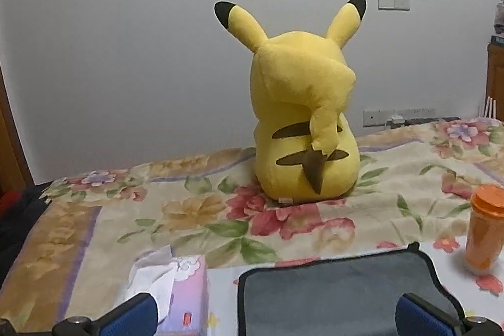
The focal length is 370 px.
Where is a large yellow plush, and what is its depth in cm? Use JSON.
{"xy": [301, 79], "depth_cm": 66.4}
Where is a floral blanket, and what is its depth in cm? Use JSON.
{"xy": [205, 205], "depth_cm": 83.6}
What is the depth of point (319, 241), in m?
0.69
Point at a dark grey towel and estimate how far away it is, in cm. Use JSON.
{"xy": [326, 310], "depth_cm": 48.7}
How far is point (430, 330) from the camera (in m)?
0.11
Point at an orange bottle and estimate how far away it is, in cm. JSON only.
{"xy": [495, 207], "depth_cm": 47.1}
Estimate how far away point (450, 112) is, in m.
1.86
